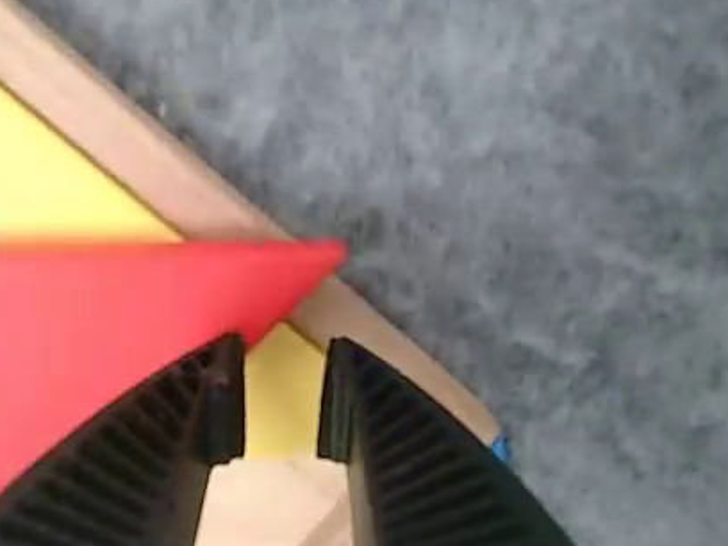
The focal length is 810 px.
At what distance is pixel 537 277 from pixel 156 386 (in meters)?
0.071

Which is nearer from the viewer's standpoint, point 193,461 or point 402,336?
point 193,461

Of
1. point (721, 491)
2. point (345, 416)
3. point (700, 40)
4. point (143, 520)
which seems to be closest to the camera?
point (143, 520)

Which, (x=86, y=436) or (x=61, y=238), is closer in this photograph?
(x=86, y=436)

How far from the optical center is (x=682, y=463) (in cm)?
15.8

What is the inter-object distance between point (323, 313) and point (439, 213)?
0.026 m

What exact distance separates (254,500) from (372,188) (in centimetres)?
5.8

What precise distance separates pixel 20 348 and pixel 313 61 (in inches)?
2.61

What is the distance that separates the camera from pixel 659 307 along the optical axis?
5.87 inches

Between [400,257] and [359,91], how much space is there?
1.16 inches

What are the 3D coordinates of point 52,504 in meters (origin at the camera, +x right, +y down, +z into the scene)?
(-0.034, 0.025, 0.088)

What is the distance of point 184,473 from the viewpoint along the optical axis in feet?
0.321

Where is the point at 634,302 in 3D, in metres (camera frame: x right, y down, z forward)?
(0.047, 0.005, 0.148)

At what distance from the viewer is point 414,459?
10.1 cm

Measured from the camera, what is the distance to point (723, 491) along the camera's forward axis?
160 mm

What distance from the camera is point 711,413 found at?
0.510ft

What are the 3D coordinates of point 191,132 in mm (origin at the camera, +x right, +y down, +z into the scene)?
(-29, -23, 132)

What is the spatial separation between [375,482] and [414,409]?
16 mm

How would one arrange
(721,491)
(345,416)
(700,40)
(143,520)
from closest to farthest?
(143,520), (345,416), (700,40), (721,491)

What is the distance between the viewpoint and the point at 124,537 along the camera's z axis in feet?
0.279

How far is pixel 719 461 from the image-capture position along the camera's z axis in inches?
6.23

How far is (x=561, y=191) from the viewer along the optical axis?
0.141 meters

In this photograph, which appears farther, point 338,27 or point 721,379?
point 721,379
